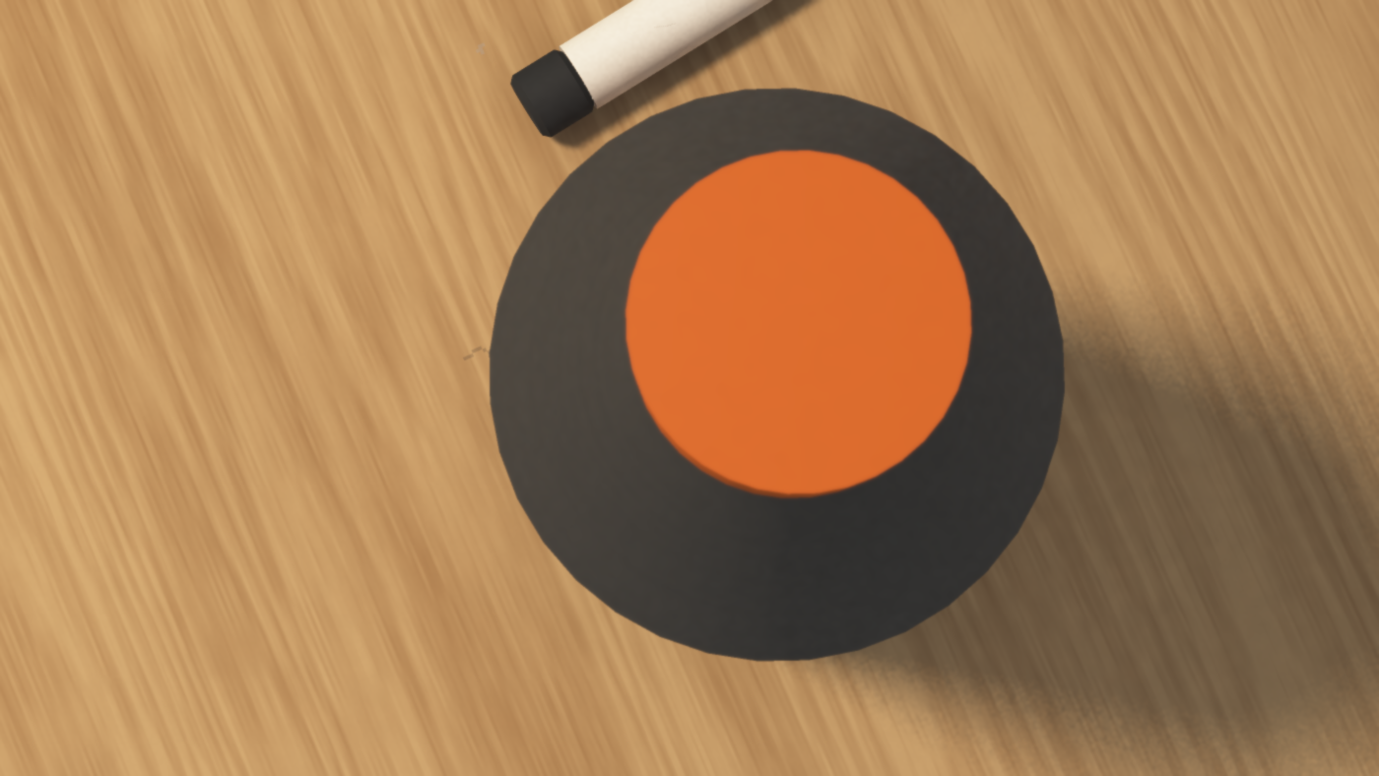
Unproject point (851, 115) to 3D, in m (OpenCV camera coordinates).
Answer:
(0.018, -0.030, 0.236)

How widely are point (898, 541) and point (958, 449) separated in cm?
1.1

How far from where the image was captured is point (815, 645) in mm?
234

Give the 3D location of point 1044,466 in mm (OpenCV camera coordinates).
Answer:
(39, 9, 237)

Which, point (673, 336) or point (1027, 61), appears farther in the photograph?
point (1027, 61)

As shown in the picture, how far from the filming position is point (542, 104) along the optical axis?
1.145 ft

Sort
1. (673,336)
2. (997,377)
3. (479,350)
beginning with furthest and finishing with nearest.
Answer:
(479,350) > (997,377) > (673,336)

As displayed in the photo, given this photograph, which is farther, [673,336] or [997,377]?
[997,377]

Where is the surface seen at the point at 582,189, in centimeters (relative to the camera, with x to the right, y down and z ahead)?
(-1.2, -2.2, 23.6)

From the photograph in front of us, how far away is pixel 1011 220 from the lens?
239 millimetres

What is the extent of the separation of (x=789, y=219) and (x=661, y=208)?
31mm

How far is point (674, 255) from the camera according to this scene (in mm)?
189

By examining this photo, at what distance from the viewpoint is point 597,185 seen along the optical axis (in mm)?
234

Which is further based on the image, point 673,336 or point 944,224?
point 944,224

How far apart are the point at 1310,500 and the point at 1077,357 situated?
45 mm

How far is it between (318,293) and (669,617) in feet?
0.473

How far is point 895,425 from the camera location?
18.8cm

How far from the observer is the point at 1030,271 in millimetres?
236

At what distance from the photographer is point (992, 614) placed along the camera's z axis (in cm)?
35.4

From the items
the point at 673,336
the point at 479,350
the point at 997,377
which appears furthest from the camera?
the point at 479,350

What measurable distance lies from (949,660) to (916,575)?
129mm

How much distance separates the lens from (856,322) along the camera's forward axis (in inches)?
7.42

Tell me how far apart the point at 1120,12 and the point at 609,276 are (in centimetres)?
17.2
